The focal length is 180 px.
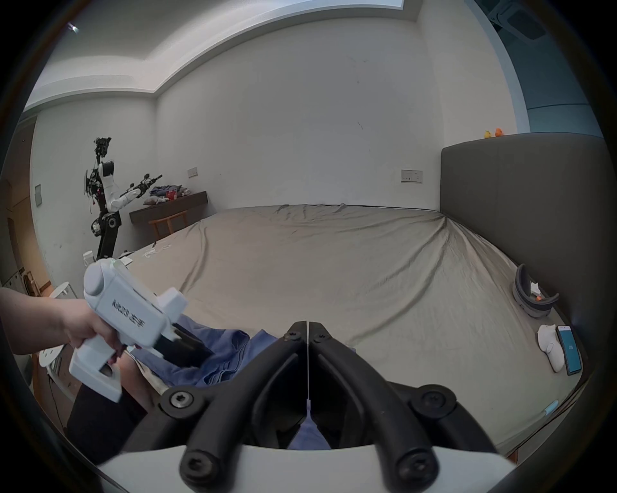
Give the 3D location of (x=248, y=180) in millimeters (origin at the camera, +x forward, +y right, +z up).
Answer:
(1574, -555, 616)

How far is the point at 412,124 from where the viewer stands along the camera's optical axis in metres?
1.021

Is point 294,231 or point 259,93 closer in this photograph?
point 294,231

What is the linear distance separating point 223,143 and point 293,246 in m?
1.489

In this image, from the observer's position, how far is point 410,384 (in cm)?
19.5

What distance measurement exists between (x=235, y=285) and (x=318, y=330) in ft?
1.481

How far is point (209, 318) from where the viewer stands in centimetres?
35.9

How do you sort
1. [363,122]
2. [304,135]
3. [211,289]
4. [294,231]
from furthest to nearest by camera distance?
[304,135] → [363,122] → [294,231] → [211,289]

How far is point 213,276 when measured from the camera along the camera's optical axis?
21.22 inches

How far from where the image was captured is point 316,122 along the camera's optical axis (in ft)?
4.004

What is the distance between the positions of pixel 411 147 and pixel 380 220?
0.717 m

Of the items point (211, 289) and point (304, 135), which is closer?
point (211, 289)

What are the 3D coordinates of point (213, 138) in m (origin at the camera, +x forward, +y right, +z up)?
(1.484, -0.961, 1.099)

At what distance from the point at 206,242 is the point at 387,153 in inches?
53.22

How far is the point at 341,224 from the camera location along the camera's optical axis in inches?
37.38

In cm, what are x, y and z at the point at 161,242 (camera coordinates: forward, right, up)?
(94.5, -96.3, 2.6)

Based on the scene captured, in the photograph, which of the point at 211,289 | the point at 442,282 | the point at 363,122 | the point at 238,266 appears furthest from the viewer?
the point at 363,122

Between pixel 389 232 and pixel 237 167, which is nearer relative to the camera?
pixel 389 232

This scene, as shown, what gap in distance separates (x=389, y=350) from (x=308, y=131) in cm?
149.5

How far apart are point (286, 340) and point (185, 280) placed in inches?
23.23

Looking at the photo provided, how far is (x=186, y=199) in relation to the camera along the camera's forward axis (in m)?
1.514

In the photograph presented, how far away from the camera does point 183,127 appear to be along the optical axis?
1.500 metres

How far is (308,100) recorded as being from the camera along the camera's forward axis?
115.6 cm
